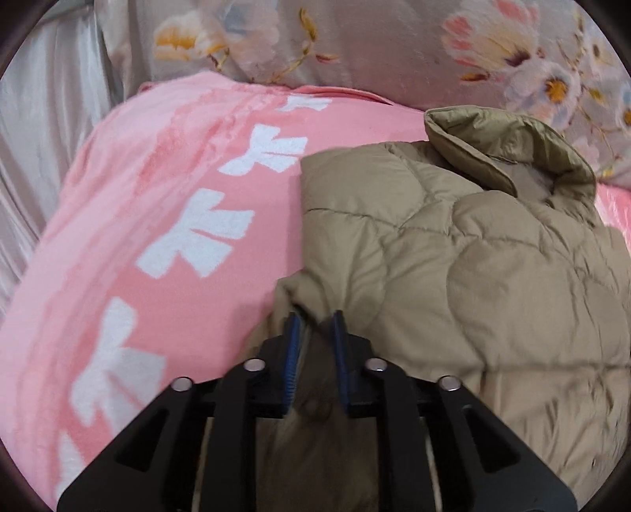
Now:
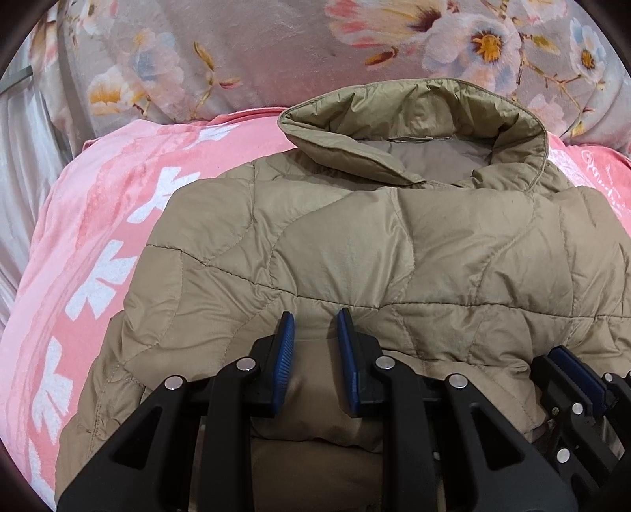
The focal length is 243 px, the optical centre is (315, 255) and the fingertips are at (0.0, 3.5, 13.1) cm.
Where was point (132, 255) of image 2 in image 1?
[244, 209]
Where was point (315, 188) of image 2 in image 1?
[462, 179]
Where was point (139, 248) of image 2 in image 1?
[251, 202]
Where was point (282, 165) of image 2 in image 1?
[414, 155]
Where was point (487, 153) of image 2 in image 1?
[550, 184]
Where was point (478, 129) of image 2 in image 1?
[550, 165]
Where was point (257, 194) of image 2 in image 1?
[421, 174]
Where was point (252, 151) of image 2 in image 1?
[365, 131]
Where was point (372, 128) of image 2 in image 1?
[480, 144]
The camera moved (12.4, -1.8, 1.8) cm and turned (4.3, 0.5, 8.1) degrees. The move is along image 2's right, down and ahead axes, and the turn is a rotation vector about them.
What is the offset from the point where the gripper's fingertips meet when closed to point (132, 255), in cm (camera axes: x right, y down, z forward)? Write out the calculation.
In image 1: (244, 209)
Lens distortion: too large to triangulate
Depth by eye: about 20.8 cm
Right of the camera: about -19.8 cm
Down from the camera: about 0.0 cm
From the fingertips = (right, down, depth) - fingertips = (-19.8, 0.0, 20.8) - (0.0, 3.5, 13.1) = (-19.8, -3.5, 7.7) cm
If I closed now, would that point be between the fingertips? no
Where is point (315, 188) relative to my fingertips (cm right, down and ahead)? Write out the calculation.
In image 1: (462, 179)
Lens distortion: too large to triangulate
Depth by eye: about 16.2 cm
Right of the camera = (x - centre x) * depth / focal length = (315 - 315) * 16.2 / 243 = 0.0 cm
Down from the camera = (y - centre y) * depth / focal length = (188 - 255) * 16.2 / 243 = -4.5 cm
From the fingertips = (right, down, depth) - fingertips = (0.0, -4.5, 16.2) - (0.0, 3.5, 13.1) = (0.0, -8.0, 3.1) cm
If I closed now, would that point be between the fingertips? no
